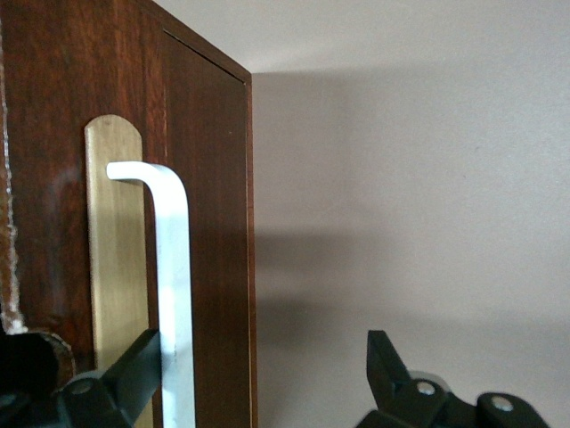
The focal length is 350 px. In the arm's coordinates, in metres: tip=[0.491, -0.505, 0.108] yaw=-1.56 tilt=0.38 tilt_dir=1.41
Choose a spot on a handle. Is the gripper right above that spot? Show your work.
Handle: pixel (163, 182)
Spot straight below the gripper: (329, 291)
Gap right in the image ≈ -0.021 m
Gap up in the image ≈ 0.077 m
Image right, in the arm's axes = (cos(yaw), sin(yaw)) = (cos(-1.56), sin(-1.56)) = (0.011, -1.000)
Image up, in the arm's axes = (-sin(yaw), cos(yaw)) = (1.000, 0.011)
Move = gap right × image right + gap up × image up = -0.021 × (0.011, -1.000) + 0.077 × (1.000, 0.011) = (0.077, 0.022) m
Goal = tip + move = (0.491, -0.505) + (0.077, 0.022) = (0.568, -0.483) m
Length of the move = √(0.077² + 0.022²) = 0.080 m
Lined up (within 0.02 m)? 0.080 ≥ 0.02, so no
